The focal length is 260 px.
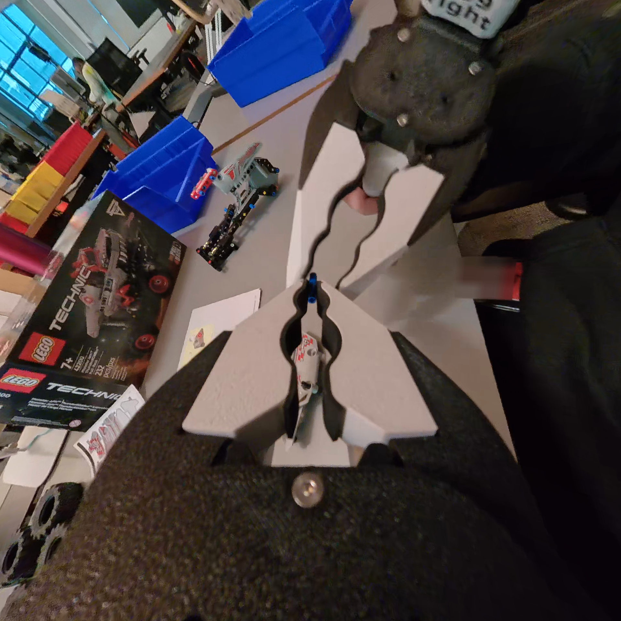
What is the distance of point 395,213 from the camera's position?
5.69 inches

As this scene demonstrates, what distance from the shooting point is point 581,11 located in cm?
119.3

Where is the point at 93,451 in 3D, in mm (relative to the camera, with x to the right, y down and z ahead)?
(-292, 189, 351)

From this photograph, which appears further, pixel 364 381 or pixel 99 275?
pixel 99 275

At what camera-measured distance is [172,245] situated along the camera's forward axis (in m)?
0.463

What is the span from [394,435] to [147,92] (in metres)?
3.845

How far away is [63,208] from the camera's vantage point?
1.771 m

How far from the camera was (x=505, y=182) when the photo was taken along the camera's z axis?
0.762 ft

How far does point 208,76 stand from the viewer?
40.62 inches

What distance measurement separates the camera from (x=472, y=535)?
0.044m

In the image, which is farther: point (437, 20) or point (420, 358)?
point (437, 20)

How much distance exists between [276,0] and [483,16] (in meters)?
0.802

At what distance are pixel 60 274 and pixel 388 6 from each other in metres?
0.757

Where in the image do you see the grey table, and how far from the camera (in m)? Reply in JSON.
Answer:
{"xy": [268, 268], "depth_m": 0.348}

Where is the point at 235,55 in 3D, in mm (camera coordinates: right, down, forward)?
(-162, -548, 561)

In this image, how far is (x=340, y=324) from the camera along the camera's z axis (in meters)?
0.101

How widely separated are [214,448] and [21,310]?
417 mm
